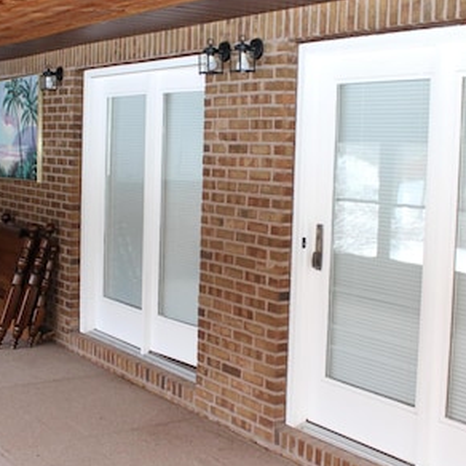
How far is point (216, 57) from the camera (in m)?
5.24
